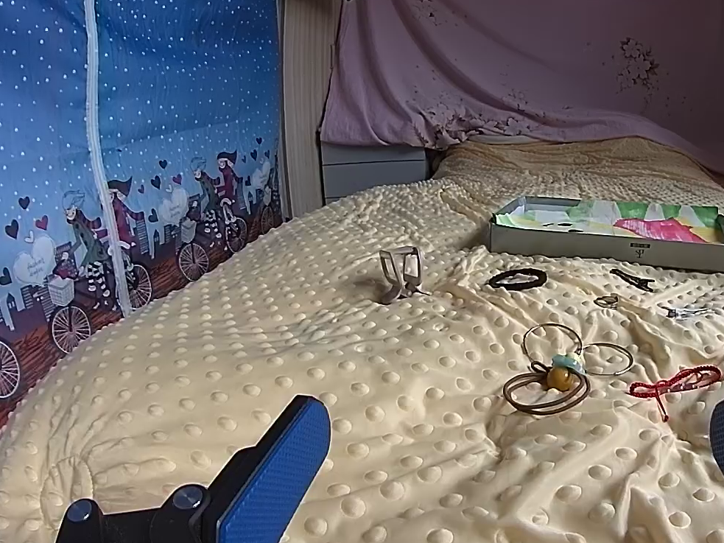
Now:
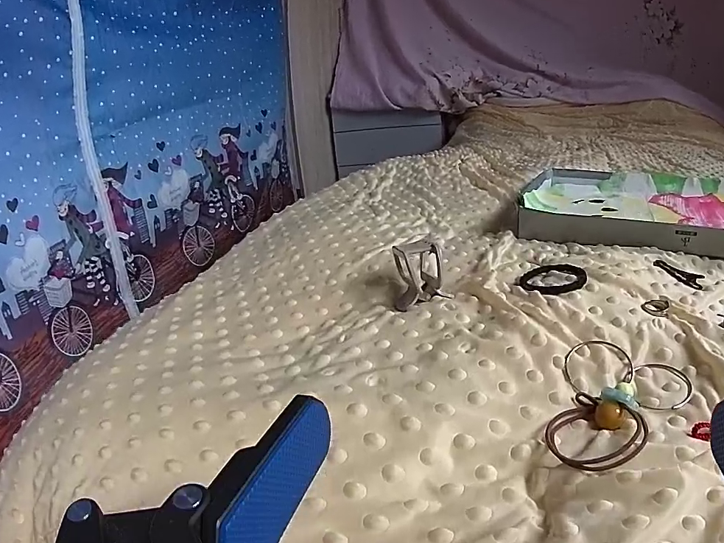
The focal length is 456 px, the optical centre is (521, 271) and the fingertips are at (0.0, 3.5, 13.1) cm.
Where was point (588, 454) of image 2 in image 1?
[537, 403]
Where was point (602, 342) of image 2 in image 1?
[556, 325]
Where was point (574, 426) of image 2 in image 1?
[528, 387]
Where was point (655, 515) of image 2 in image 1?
[590, 442]
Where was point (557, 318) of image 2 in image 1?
[518, 306]
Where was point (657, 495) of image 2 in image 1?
[594, 430]
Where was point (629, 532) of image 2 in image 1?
[567, 453]
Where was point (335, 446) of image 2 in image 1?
[327, 393]
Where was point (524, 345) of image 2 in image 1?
[488, 325]
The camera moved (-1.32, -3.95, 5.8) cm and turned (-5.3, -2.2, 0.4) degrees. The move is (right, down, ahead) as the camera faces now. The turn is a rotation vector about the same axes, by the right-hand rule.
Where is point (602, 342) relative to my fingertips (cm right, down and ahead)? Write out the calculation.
Match in image 1: (556, 325)
Lens distortion: small
Corrected for the turn = (556, 325) rotated by (5.3, 2.2, -0.4) degrees = (574, 282)
Parallax in y = 282 - 342 = -60 px
Pixels from centre = 282 - 271 = 11 px
Depth = (focal length · move down - pixels from centre · move ahead) / parallax = (456 · (-3.95) - 11 · 5.8) / (-60) = (-1801.2 - 63.8) / (-60) = -1865 / (-60) = 31.1 cm
Right of the camera = (x - centre x) · depth / focal length = (602 - 521) · 31.1 / 456 = 5.5 cm
Down from the camera = (y - centre y) · depth / focal length = (342 - 271) · 31.1 / 456 = 4.8 cm
Offset = (right, down, depth) - fingertips = (5.5, 4.8, 31.1) - (0.0, 3.5, 13.1) = (5.5, 1.3, 18.0) cm
Between the fingers? no
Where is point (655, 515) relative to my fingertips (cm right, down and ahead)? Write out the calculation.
Match in image 1: (590, 442)
Lens distortion: too large to triangulate
Depth ≈ 17.7 cm
Right of the camera ≈ 6.0 cm
Down from the camera ≈ 10.9 cm
Offset = (right, down, depth) - fingertips = (6.0, 10.9, 17.7) - (0.0, 3.5, 13.1) = (6.0, 7.4, 4.6) cm
Between the fingers? no
